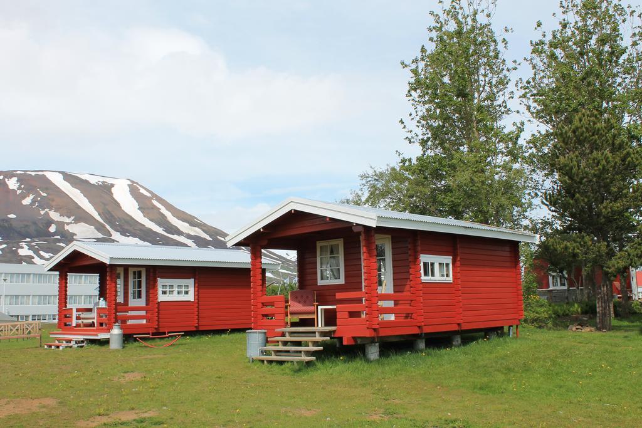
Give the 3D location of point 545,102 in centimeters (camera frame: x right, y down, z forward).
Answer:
(1099, -547, 3120)

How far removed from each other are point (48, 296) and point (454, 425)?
221 feet

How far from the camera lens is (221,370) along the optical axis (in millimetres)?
14398

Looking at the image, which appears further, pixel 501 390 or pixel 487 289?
pixel 487 289

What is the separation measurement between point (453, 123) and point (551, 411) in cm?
2651

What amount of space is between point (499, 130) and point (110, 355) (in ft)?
73.2

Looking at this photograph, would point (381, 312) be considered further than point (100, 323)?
No

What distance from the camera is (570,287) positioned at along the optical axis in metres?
46.7

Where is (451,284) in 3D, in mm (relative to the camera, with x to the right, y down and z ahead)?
(3428, 1858, 16688)

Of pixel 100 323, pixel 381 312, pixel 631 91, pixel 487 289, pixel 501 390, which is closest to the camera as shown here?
pixel 501 390

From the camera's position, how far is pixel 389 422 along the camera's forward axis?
924 centimetres

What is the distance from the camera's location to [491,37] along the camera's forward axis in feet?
112

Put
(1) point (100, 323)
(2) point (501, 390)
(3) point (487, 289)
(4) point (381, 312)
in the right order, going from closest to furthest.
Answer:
(2) point (501, 390)
(4) point (381, 312)
(3) point (487, 289)
(1) point (100, 323)

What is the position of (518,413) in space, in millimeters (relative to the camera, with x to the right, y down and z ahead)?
(3045, 3069, 9797)

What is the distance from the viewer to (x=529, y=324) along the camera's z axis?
966 inches

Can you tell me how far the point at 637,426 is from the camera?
8.88 m

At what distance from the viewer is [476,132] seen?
33.2 metres

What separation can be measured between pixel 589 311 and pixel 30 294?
56.7 m

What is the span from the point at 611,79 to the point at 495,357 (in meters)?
21.8

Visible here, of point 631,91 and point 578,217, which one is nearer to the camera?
point 578,217

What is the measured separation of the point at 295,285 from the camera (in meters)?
35.6

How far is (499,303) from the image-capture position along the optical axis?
18.5 m

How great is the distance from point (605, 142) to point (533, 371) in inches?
547
